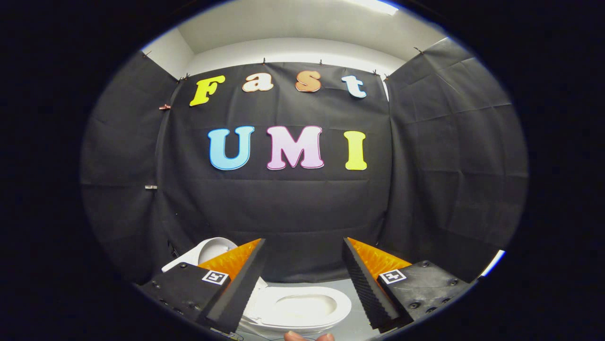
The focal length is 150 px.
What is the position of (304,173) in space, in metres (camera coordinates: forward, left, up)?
(0.976, 0.015, 0.027)

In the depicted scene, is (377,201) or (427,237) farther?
(377,201)

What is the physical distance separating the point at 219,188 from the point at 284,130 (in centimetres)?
61.6

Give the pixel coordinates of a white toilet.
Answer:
(303, 310)

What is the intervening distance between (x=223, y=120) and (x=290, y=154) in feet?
1.871

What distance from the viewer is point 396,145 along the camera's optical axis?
1.026 m

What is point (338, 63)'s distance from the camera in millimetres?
1031

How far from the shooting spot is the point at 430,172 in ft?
2.414

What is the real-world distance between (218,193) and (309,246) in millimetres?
743

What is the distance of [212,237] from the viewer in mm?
883

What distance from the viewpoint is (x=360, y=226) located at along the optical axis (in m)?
1.035

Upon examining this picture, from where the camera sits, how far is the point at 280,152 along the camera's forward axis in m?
0.961

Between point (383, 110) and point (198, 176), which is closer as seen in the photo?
point (198, 176)

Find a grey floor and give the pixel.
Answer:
(352,327)

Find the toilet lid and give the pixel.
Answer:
[208, 251]

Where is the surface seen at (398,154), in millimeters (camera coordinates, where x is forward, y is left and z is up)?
(1012, -695, 196)

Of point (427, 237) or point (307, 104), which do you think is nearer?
point (427, 237)

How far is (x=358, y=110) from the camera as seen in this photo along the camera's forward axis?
1041mm

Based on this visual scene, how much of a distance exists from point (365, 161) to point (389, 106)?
0.630 metres

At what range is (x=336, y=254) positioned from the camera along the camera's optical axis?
3.301 feet
